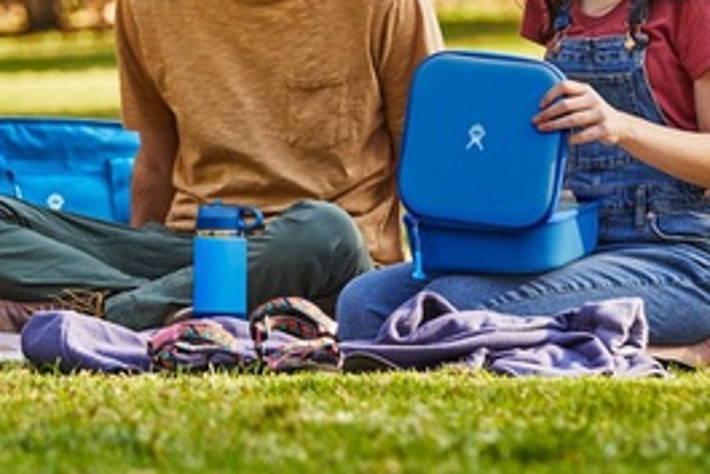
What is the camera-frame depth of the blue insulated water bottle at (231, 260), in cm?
585.2
